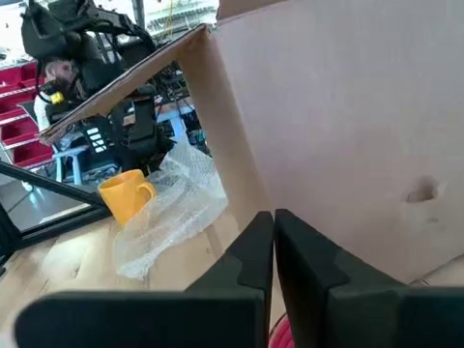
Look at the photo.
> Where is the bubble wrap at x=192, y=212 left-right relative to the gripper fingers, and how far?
Left: 4.0 in
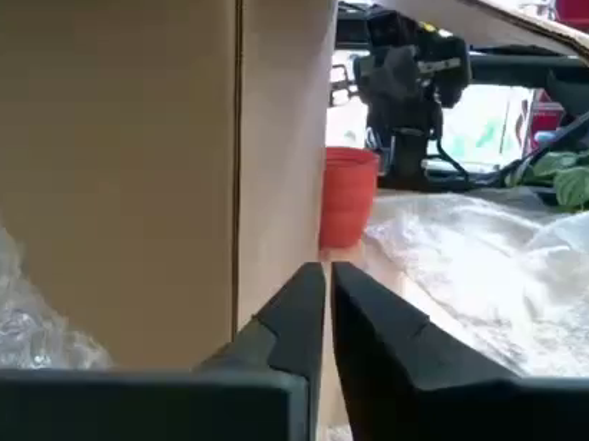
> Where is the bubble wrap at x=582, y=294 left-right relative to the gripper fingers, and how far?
Right: 10.1 in
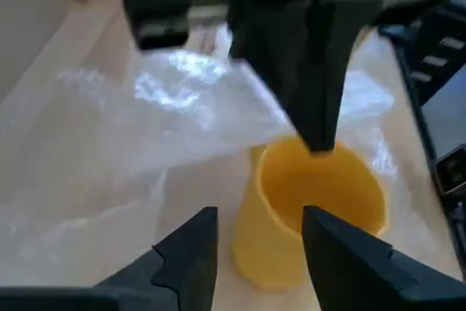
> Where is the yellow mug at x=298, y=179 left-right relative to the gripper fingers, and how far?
Right: 1.9 in
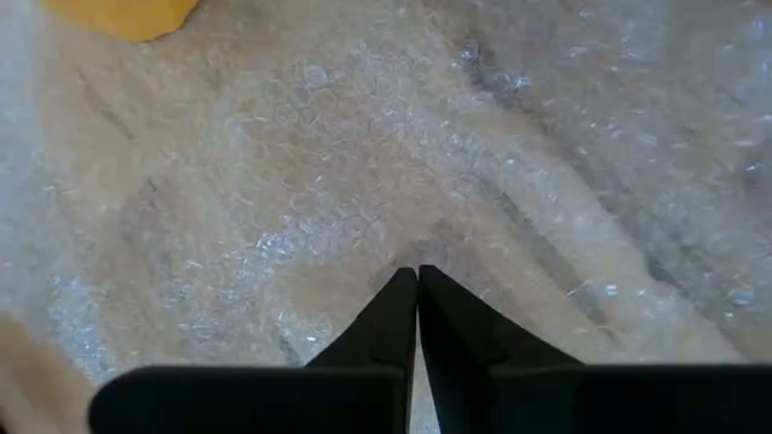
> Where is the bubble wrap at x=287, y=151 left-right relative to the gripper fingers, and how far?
Left: 2.1 in
